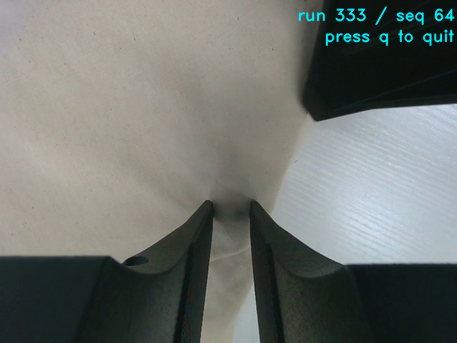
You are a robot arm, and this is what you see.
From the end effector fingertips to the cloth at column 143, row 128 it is 0.065 m.
